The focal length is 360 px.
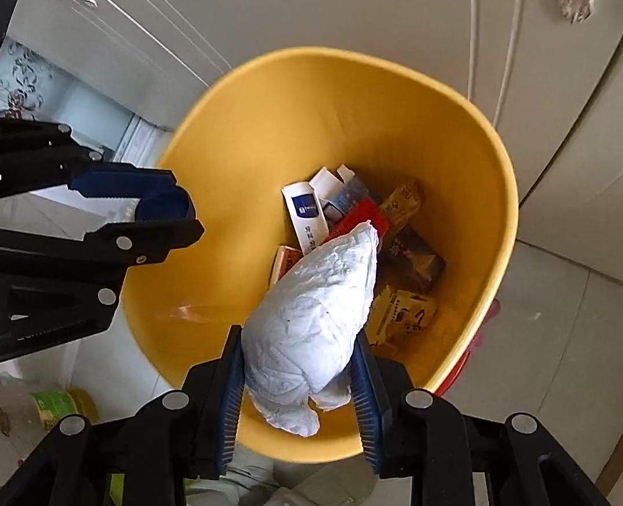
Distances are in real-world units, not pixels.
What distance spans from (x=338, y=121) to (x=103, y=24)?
0.34 metres

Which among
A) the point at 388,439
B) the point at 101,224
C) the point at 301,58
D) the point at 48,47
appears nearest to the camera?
the point at 388,439

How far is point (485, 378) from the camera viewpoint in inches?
21.16

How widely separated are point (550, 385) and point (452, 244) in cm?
42.7

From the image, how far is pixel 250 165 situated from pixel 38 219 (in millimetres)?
917

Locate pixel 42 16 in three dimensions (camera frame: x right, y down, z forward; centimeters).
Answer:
(-38.0, -33.5, 30.9)

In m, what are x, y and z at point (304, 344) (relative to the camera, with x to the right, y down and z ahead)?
(-0.002, 0.026, 0.097)

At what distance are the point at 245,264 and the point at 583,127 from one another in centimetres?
32.0

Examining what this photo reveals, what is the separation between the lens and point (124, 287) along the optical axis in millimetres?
205

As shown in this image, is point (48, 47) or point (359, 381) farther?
point (48, 47)

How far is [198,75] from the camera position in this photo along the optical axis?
419mm

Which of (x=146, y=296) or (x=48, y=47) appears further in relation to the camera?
(x=48, y=47)

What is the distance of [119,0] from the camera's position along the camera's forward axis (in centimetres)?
25.7

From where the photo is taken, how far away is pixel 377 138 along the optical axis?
0.27 metres

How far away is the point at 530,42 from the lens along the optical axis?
14.9cm

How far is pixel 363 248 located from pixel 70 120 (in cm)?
92.0

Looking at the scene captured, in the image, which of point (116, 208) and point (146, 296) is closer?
point (146, 296)

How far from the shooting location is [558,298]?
51.1cm

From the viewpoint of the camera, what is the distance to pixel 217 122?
23.7cm

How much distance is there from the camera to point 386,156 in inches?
11.42

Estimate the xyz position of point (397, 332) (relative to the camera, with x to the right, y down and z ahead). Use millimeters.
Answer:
(66, 61, 263)

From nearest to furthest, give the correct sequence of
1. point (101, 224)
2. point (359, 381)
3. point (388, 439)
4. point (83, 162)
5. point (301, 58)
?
point (388, 439), point (359, 381), point (83, 162), point (301, 58), point (101, 224)

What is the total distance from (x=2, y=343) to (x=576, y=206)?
451 mm
